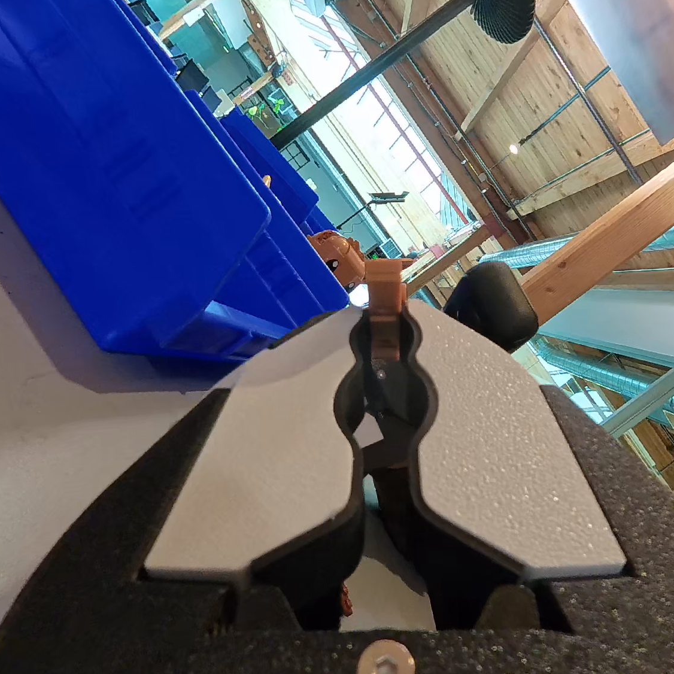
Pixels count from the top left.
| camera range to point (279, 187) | 99.3 cm |
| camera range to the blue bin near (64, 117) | 24.4 cm |
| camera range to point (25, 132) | 25.0 cm |
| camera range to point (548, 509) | 6.7 cm |
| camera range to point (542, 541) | 6.3 cm |
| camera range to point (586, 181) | 409.5 cm |
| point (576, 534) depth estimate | 6.4 cm |
